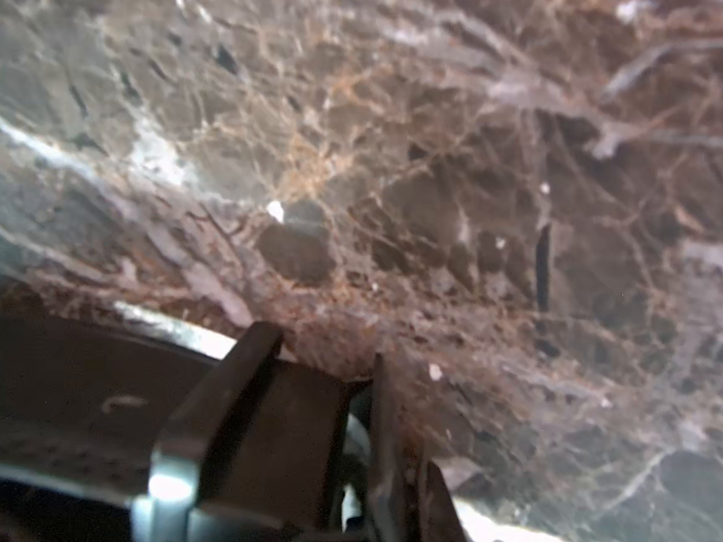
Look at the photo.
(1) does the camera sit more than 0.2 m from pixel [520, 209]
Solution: No
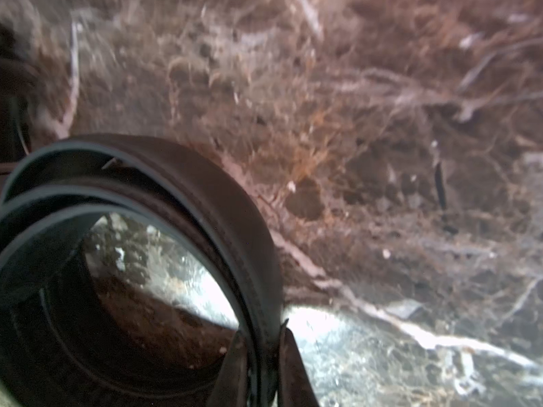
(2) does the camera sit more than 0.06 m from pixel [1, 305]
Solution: Yes
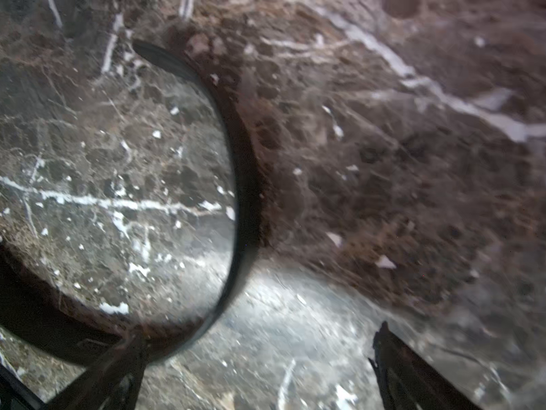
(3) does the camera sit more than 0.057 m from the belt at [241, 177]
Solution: Yes
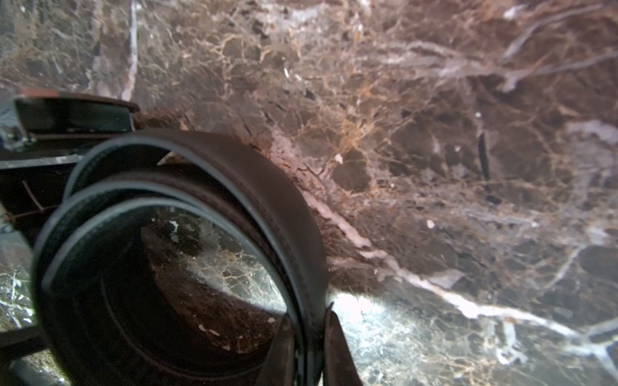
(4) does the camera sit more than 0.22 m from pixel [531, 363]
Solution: No
